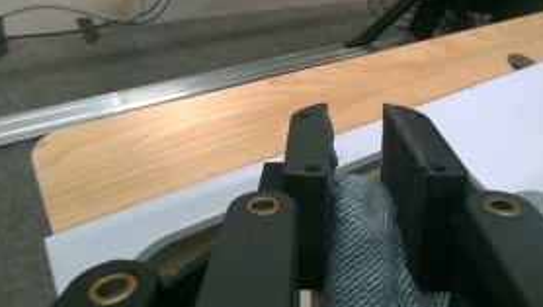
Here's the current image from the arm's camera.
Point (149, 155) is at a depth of 0.35 meters.
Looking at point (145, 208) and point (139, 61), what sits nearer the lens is point (145, 208).
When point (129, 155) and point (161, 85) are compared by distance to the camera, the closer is point (129, 155).
